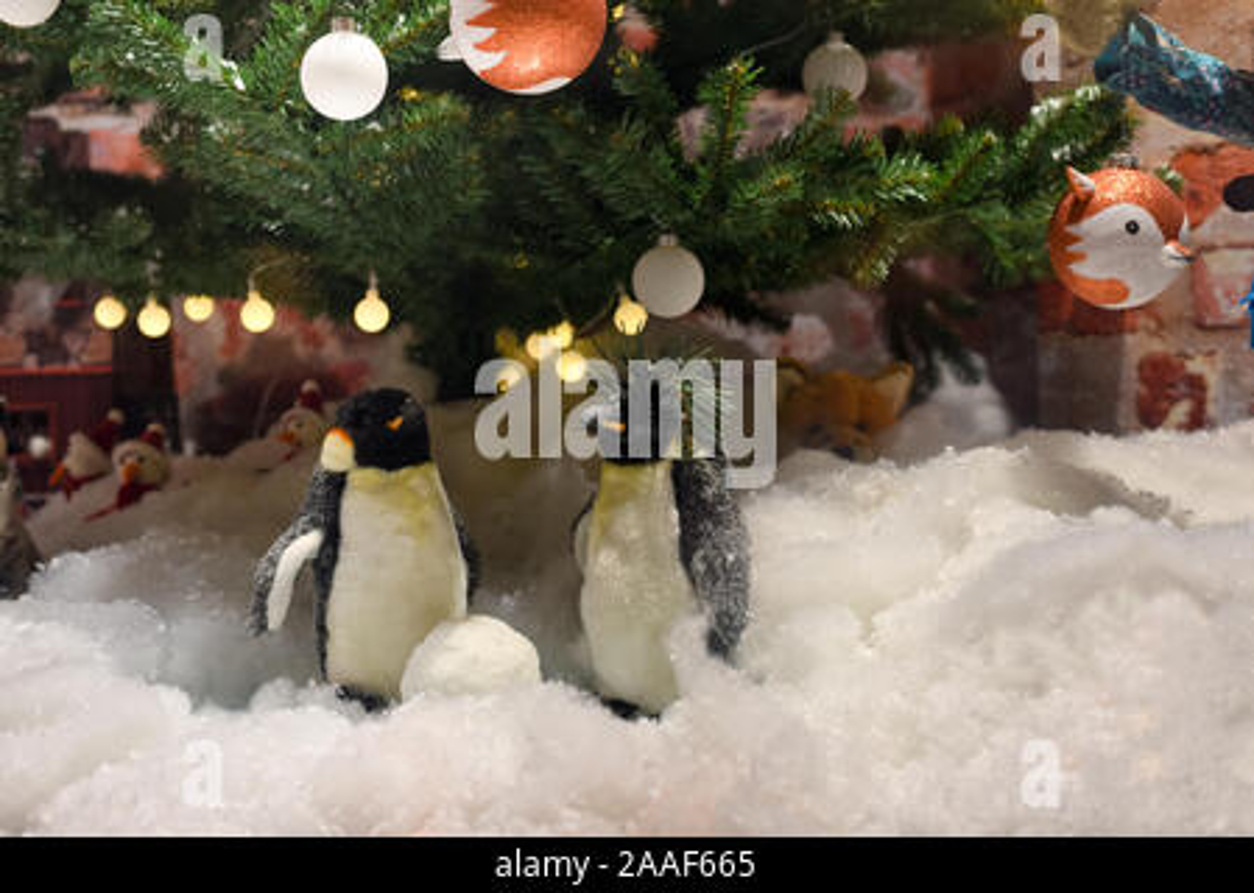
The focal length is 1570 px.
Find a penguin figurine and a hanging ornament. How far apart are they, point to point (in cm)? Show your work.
Penguin figurine: pixel (657, 567), depth ≈ 101.1 cm
Hanging ornament: pixel (1118, 238), depth ≈ 95.1 cm
Difference across the image ≈ 34.4 cm
Depth difference = 101.1 − 95.1 = 6.0 cm
Straight-line distance = √(difference across the image² + depth difference²) = √(34.4² + 6.0²) = 34.9 cm
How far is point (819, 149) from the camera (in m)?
1.03
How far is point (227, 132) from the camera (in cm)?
97.0
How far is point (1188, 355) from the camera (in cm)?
145.3
